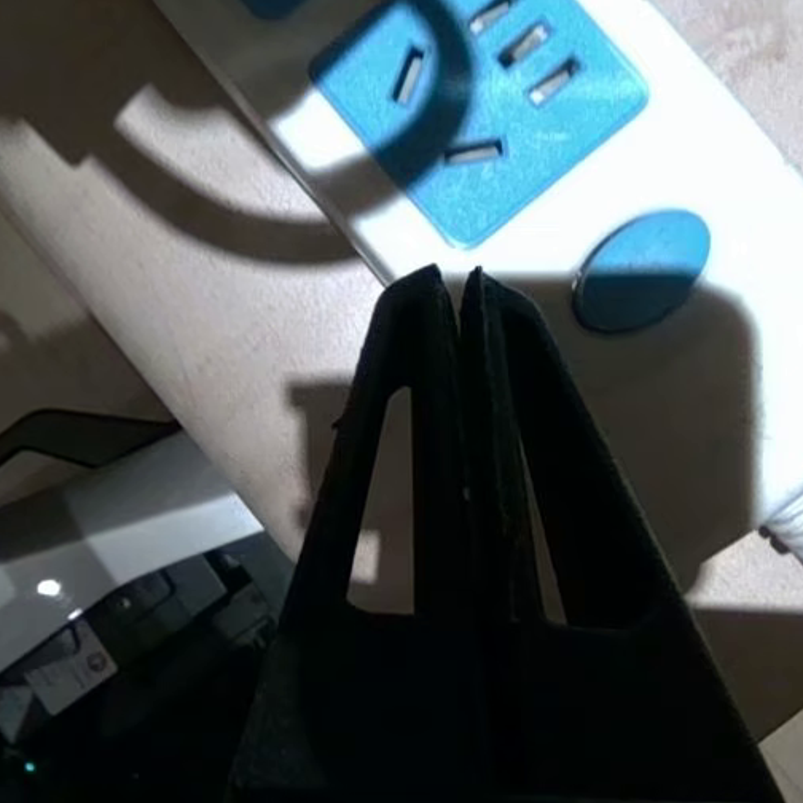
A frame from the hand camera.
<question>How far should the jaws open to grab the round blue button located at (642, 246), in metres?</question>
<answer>About 0.013 m, judging by the image.</answer>
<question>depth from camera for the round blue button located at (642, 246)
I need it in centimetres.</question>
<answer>The depth is 13.4 cm.</answer>
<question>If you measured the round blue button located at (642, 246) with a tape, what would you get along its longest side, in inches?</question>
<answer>About 0.8 in, I think.</answer>
